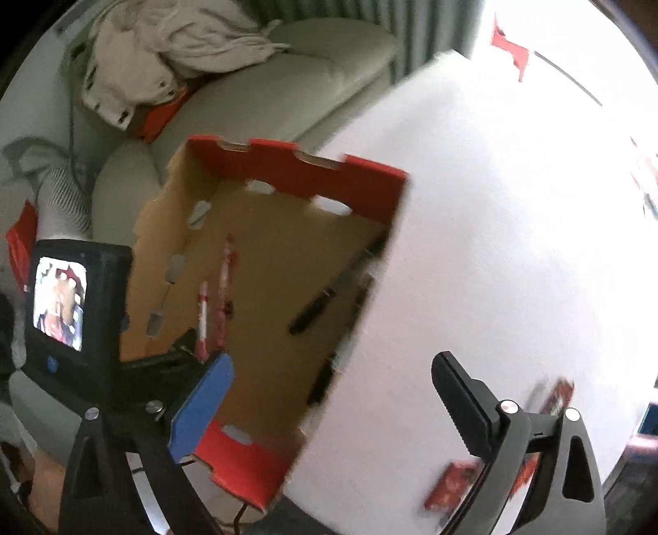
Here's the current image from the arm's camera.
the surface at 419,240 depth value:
25 cm
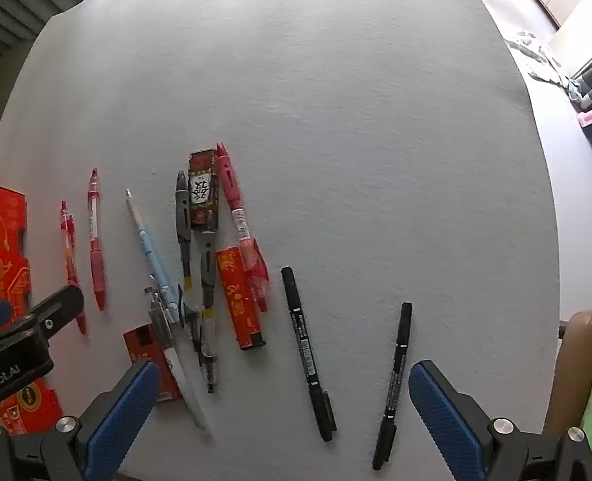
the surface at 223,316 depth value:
22 cm
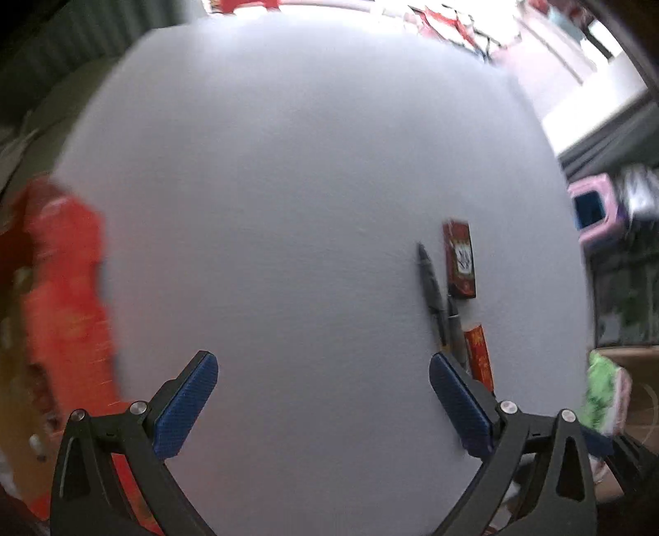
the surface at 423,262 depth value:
18 cm
